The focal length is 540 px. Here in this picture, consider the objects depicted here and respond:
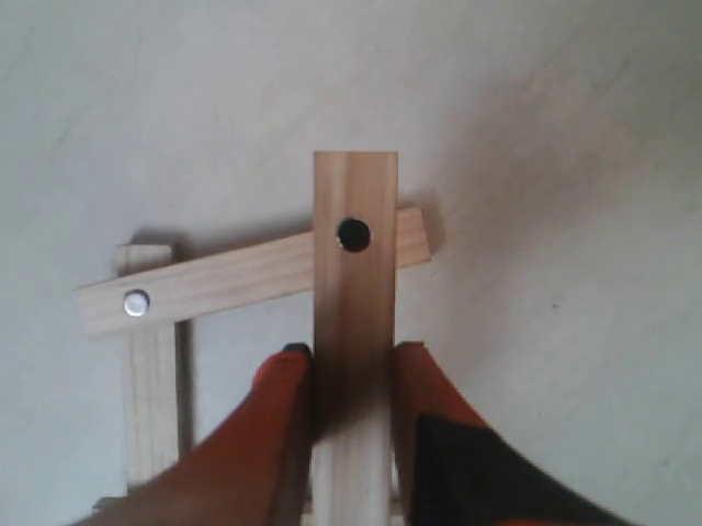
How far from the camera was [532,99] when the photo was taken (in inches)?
6.65

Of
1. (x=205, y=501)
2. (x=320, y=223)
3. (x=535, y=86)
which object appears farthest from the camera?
(x=535, y=86)

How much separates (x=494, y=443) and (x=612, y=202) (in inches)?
4.77

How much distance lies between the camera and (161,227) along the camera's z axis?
0.593ft

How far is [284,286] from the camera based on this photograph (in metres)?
0.171

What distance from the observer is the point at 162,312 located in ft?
0.571

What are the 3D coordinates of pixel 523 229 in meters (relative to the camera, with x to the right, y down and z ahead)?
(0.056, -0.003, 0.173)

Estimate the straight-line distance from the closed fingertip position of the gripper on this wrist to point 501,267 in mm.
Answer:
76

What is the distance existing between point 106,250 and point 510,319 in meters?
0.136

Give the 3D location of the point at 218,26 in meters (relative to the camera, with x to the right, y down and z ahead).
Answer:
(-0.042, -0.068, 0.173)

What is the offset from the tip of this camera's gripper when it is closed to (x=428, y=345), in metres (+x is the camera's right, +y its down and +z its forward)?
(0.024, 0.003, 0.059)

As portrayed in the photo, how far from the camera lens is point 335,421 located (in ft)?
0.275

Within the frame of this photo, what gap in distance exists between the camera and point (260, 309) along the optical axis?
0.594 ft

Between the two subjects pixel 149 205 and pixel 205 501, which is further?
pixel 149 205

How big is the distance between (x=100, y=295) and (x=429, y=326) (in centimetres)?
10.7

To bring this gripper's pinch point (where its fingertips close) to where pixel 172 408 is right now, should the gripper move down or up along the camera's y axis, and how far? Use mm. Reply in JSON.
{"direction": "down", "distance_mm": 24}

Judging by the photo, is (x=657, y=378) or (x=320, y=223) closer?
(x=320, y=223)

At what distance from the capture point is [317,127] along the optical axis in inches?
6.86

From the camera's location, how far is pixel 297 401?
0.292ft

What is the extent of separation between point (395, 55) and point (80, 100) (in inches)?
4.08

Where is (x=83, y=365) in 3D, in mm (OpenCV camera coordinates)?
(-91, 43, 187)

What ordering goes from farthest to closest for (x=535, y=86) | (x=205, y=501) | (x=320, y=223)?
(x=535, y=86) > (x=320, y=223) > (x=205, y=501)

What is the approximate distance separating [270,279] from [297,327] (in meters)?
0.021

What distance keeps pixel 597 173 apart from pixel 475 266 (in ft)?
0.155

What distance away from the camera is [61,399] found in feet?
0.620

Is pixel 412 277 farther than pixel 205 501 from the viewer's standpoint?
Yes

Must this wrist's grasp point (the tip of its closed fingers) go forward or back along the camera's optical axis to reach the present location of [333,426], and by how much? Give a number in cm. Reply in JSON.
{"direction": "back", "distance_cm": 3.7}
